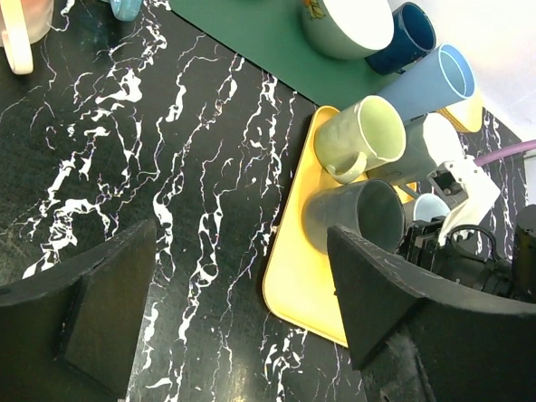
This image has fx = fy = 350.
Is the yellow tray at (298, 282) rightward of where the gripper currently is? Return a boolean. True
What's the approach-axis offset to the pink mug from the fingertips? 7.7 inches.
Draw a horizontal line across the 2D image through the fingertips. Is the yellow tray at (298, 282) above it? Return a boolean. False.
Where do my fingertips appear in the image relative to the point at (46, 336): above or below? Above.
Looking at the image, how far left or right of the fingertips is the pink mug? 7.3 inches left.
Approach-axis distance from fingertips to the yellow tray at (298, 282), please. 4.1 inches.
